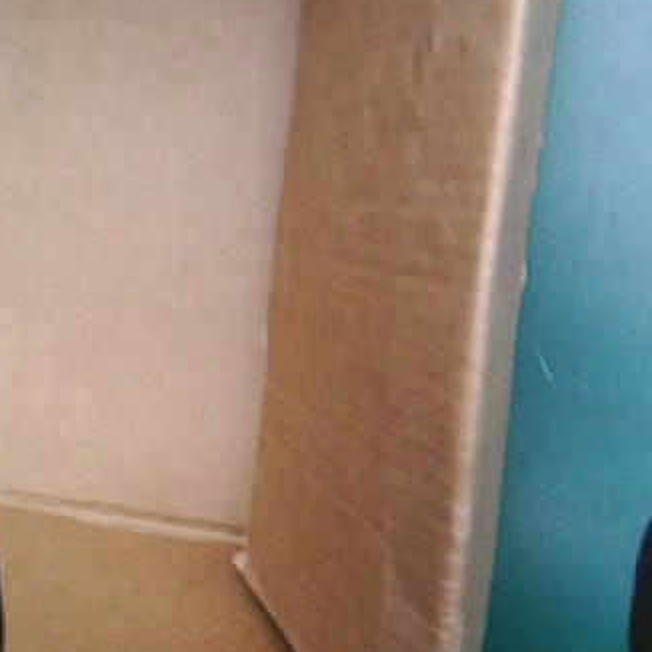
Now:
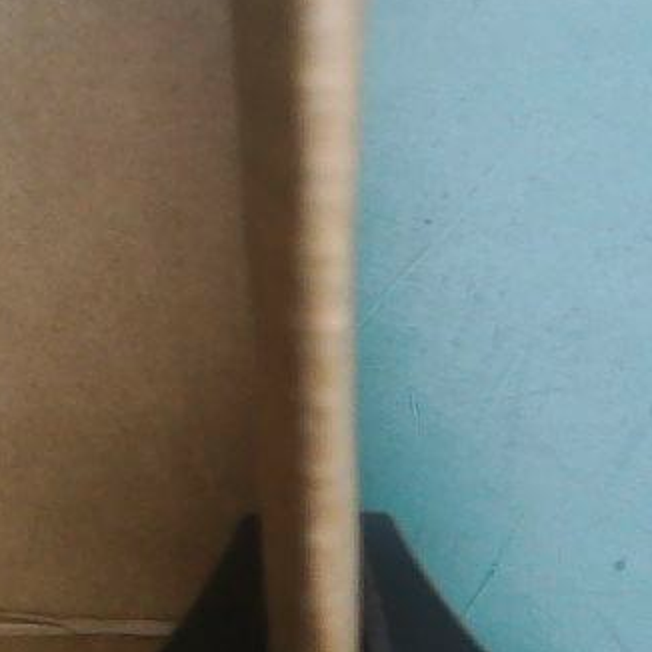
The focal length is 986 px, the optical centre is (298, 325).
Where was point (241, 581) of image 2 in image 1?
on the gripper
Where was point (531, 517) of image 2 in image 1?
out of view
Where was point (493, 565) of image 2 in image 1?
out of view
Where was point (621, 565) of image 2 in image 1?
out of view
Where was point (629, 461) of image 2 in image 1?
out of view
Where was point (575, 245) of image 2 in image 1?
out of view
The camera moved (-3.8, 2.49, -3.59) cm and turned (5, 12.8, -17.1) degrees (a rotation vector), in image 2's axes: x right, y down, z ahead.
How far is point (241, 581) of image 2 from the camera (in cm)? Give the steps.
Same point in image 1: it moves with the camera, so can't triangulate
Depth by eye ≈ 10.0 cm
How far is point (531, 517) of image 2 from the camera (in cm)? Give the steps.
Same point in image 1: out of view, so can't triangulate
Depth by eye ≈ 29.4 cm
